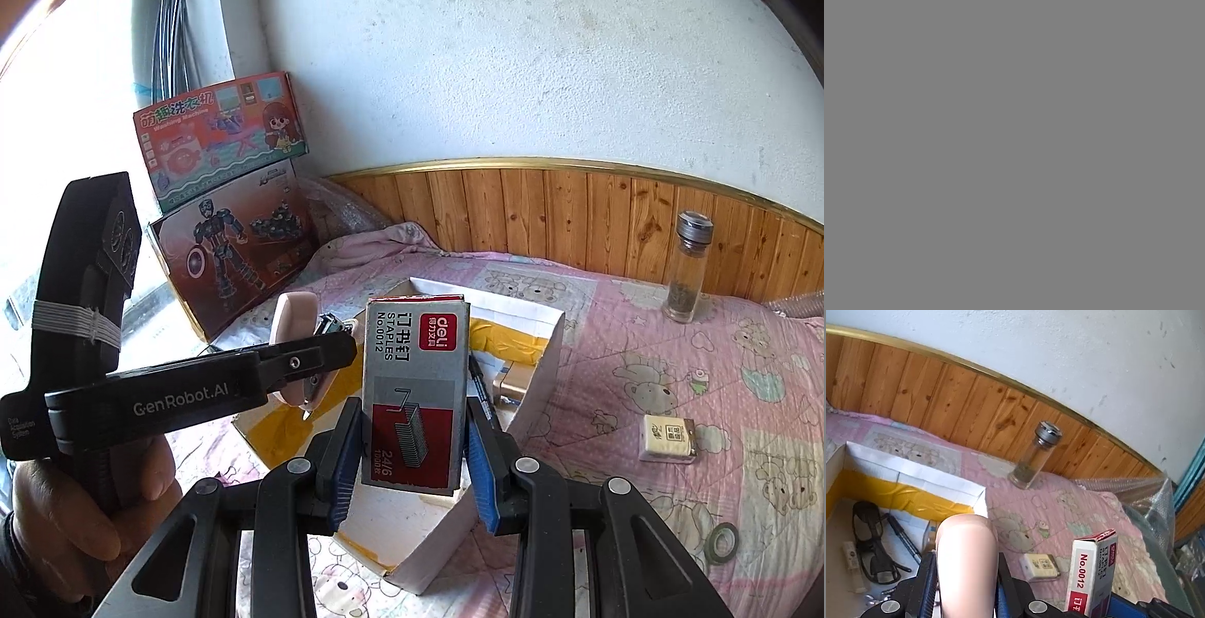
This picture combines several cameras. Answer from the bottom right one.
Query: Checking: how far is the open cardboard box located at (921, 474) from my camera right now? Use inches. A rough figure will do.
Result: 13
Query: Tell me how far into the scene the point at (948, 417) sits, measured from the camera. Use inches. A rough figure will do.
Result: 26
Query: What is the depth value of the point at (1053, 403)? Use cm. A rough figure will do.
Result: 72
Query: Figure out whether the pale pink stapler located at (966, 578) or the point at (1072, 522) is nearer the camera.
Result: pale pink stapler located at (966, 578)
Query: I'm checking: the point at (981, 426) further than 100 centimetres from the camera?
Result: No
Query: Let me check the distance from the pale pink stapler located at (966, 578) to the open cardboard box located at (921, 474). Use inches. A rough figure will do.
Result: 11
